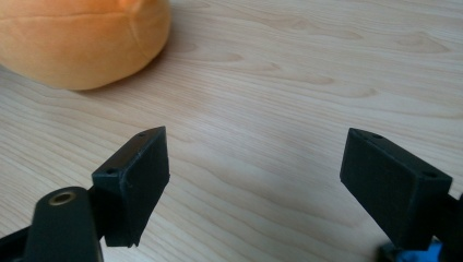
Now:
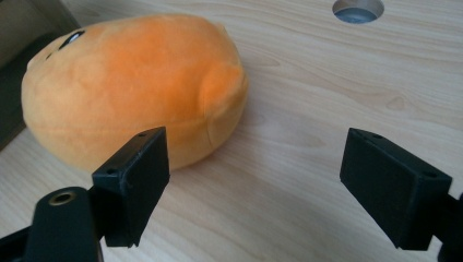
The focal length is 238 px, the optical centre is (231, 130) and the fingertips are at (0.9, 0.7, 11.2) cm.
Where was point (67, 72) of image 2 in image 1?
out of view
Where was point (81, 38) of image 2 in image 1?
out of view
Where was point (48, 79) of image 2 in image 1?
out of view
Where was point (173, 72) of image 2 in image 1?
out of view
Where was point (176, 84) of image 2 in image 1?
out of view
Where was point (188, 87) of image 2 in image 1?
out of view
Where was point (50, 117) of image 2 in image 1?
out of view
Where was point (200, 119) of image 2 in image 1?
[121, 13]
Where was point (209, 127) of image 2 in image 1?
[130, 22]
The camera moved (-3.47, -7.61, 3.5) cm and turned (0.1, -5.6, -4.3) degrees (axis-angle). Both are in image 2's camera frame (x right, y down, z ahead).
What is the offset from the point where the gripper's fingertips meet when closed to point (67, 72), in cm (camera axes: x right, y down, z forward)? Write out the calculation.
In image 1: out of view, so can't triangulate
Estimated depth ≈ 11.8 cm
Right of the camera = (x - centre x) * depth / focal length = (67 - 231) * 11.8 / 238 = -8.1 cm
Down from the camera = (y - centre y) * depth / focal length = (72 - 130) * 11.8 / 238 = -2.9 cm
Offset = (right, down, depth) - fingertips = (-8.1, -2.9, 11.8) - (0.9, 0.7, 11.2) = (-9.0, -3.6, 0.6) cm
If I closed now, would that point be between the fingertips? no
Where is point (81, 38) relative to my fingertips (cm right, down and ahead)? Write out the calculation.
In image 1: out of view, so can't triangulate
Estimated depth ≈ 12.8 cm
Right of the camera = (x - centre x) * depth / focal length = (81 - 231) * 12.8 / 238 = -8.1 cm
Down from the camera = (y - centre y) * depth / focal length = (38 - 130) * 12.8 / 238 = -4.9 cm
Offset = (right, down, depth) - fingertips = (-8.1, -4.9, 12.8) - (0.9, 0.7, 11.2) = (-9.0, -5.6, 1.6) cm
If I closed now, would that point be between the fingertips? no
